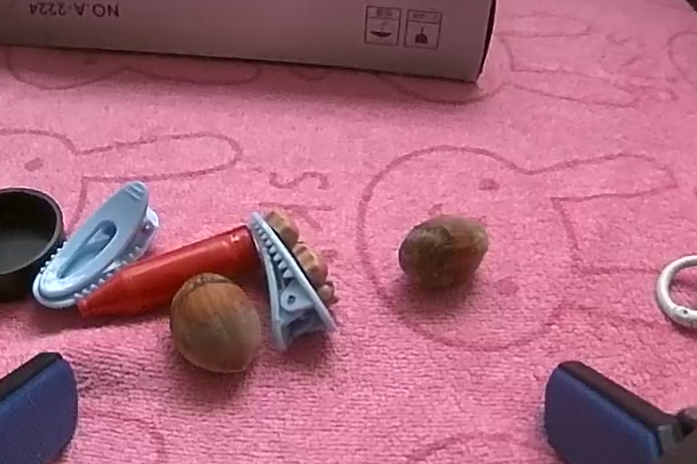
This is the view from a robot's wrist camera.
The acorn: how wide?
roughly 22 mm
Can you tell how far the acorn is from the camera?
roughly 157 mm
